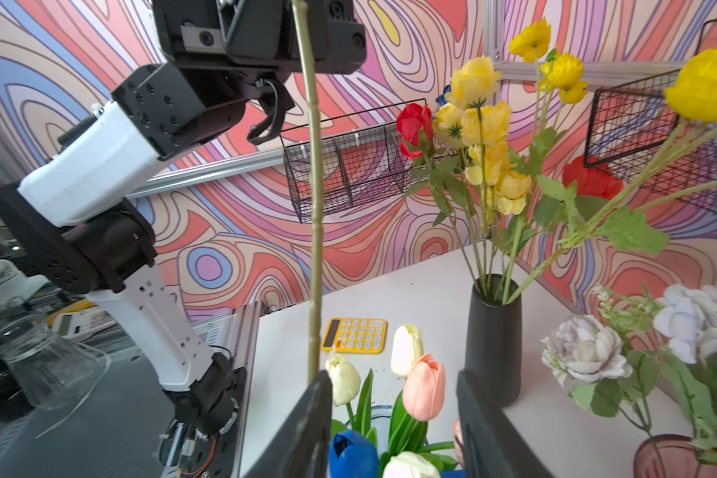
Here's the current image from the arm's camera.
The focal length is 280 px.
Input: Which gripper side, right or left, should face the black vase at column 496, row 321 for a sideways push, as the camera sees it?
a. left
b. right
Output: b
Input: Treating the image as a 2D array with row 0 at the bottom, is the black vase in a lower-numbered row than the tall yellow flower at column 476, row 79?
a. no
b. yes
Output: b
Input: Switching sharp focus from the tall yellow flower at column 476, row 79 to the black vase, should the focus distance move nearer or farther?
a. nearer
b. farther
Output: b
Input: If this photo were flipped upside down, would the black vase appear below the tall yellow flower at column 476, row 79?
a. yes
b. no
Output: b
